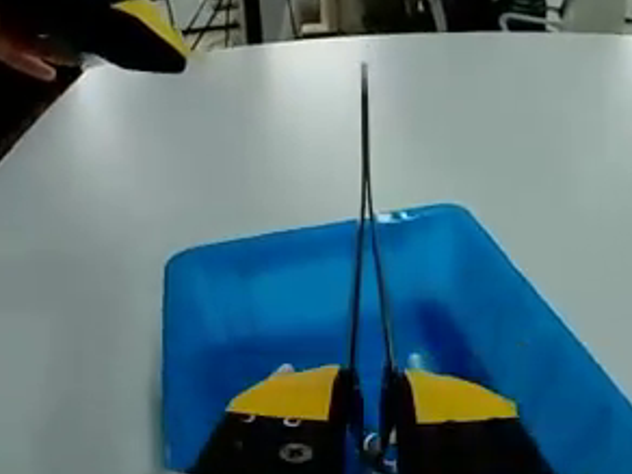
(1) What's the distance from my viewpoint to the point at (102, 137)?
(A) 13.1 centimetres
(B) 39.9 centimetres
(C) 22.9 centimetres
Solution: B
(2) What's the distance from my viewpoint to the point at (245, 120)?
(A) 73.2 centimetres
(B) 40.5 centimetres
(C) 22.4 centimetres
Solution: B
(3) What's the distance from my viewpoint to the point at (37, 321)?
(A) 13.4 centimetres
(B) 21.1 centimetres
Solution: B
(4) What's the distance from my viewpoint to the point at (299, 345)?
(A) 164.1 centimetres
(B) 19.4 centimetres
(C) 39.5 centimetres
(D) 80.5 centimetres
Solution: B
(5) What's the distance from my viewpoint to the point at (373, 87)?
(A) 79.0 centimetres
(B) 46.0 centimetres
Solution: B
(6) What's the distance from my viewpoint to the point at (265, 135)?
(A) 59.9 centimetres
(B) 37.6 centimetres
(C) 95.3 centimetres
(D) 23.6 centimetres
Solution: B
